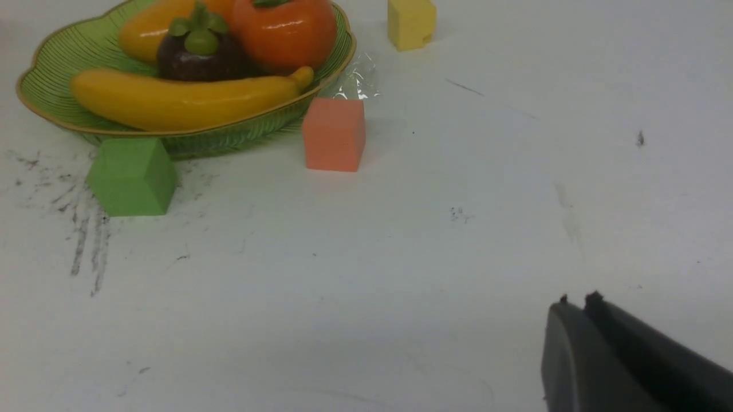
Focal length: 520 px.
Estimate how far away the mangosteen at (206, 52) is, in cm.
37.1
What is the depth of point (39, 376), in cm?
23.9
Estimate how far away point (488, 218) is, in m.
0.308
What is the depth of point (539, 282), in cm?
27.2
